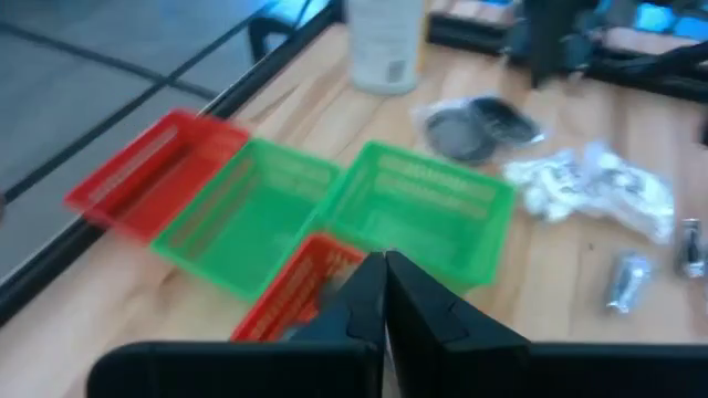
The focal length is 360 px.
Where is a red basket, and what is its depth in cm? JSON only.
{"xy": [136, 192], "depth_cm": 38.8}
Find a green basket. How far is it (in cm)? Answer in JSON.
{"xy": [412, 203], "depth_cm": 38.7}
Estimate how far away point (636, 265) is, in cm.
33.4
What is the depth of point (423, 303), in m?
0.072
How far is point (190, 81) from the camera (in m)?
2.003
